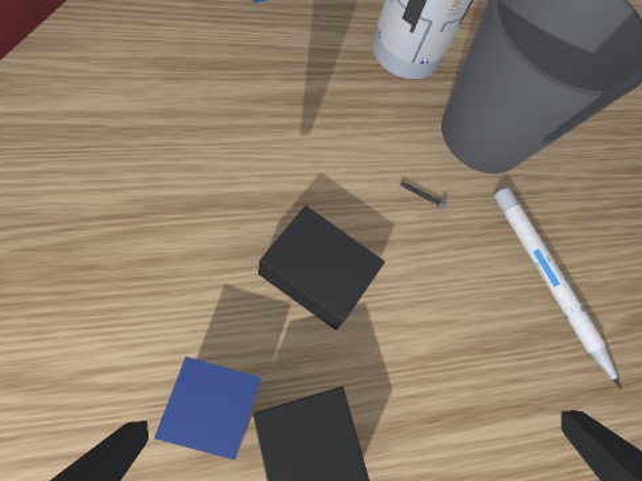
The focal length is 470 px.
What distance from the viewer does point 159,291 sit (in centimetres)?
24.5

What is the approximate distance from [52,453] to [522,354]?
0.240 metres

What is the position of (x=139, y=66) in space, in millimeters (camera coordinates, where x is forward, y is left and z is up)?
(293, 111, 107)

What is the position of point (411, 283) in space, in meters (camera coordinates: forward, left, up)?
(0.267, -0.052, -0.025)

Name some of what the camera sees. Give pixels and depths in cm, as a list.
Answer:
- marker [555,281]: 27.0 cm
- bolt [424,195]: 28.4 cm
- block [320,267]: 23.6 cm
- cup [527,100]: 22.6 cm

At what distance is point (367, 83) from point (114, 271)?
197 millimetres

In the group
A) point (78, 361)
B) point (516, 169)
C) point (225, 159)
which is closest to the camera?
point (78, 361)

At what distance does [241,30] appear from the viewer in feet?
1.036

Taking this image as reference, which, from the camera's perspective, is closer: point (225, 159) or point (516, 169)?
point (225, 159)

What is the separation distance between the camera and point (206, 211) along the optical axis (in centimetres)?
26.5

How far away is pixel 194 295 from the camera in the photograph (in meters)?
0.247

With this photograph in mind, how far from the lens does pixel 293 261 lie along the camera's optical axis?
236 mm

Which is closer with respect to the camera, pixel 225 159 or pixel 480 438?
pixel 480 438

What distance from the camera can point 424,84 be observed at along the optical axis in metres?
0.323

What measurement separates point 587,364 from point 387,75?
22.4 centimetres

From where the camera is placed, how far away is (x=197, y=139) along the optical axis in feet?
0.920

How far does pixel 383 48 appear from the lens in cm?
31.3

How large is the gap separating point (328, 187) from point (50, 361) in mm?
168
